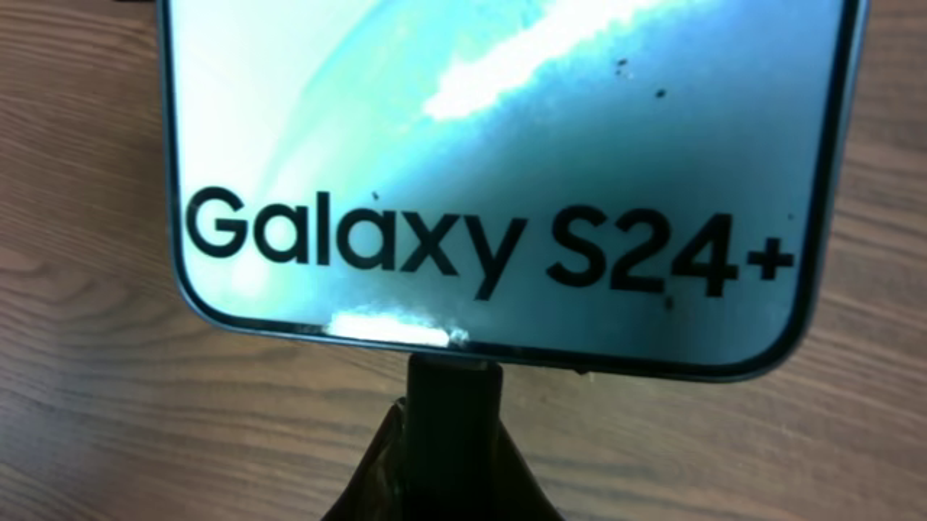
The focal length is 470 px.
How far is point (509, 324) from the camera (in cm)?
5.4
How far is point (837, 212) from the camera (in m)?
0.200
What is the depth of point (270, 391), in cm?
24.7
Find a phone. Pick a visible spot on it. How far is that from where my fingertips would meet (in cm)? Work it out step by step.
Where the fingertips would meet: at (458, 431), depth ≈ 9.5 cm
Phone: at (507, 181), depth ≈ 5.1 cm
Forward = object depth − fingertip depth = 5.1 − 9.5 = -4.4 cm
Right of the fingertips ≈ 0.5 cm
Down from the fingertips ≈ -4.3 cm
Distance = √(forward² + right² + down²) = √((-4.4)² + 0.5² + (-4.3)²) = 6.2 cm
